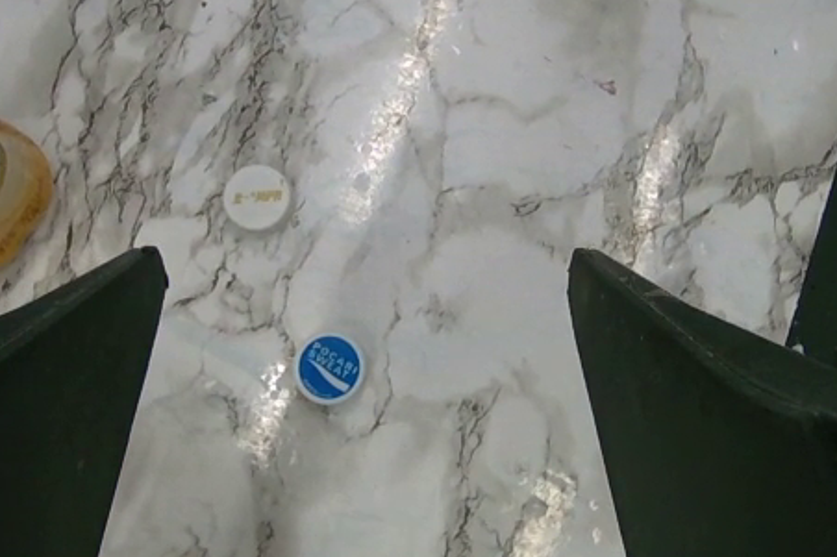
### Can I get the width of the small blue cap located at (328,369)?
2.7 centimeters.

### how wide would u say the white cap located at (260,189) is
2.8 centimeters.

